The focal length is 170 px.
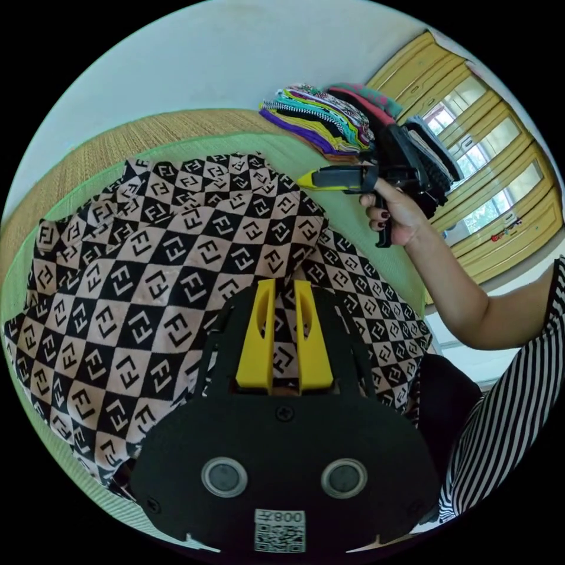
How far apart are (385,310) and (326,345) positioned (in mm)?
291

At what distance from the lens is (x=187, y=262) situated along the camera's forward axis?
0.187 m

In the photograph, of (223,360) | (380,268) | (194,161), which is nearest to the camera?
(223,360)

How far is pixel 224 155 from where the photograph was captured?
28.6cm

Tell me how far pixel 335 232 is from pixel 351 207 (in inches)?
7.13

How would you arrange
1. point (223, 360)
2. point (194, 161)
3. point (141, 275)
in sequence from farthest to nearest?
1. point (194, 161)
2. point (141, 275)
3. point (223, 360)

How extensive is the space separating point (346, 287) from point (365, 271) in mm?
83

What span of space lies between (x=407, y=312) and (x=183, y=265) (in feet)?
1.522

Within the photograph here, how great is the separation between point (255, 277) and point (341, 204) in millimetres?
352

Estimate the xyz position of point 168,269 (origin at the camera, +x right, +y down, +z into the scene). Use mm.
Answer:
(-138, -17, 174)

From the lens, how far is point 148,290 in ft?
0.512

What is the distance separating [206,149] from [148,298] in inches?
14.59

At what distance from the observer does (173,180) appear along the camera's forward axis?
226 mm

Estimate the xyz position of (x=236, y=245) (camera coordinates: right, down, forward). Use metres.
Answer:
(-0.064, -0.051, 0.220)

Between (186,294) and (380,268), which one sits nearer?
(186,294)

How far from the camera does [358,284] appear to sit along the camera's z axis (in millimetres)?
296

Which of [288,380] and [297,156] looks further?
[297,156]

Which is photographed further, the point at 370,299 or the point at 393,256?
the point at 393,256

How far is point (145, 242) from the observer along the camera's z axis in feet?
0.552

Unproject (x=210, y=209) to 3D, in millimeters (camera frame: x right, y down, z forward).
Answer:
(-108, -110, 224)

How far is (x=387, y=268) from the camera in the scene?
390 mm

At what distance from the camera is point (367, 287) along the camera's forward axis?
30.4 cm

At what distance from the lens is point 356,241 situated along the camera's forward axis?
0.365 meters
